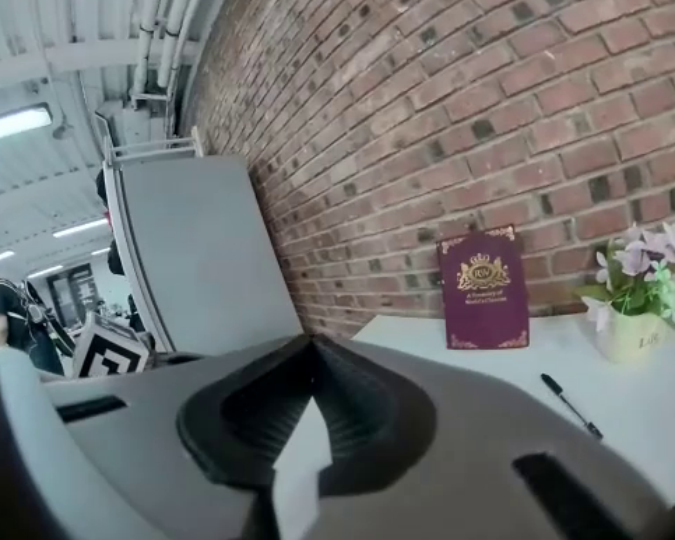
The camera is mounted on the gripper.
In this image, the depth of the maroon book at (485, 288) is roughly 366 millimetres.
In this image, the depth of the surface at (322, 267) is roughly 796 millimetres.
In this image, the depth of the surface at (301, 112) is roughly 560 millimetres.
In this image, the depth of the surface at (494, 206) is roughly 368 millimetres.
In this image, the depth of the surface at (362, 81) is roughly 404 millimetres.
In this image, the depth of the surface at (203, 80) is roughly 905 millimetres.
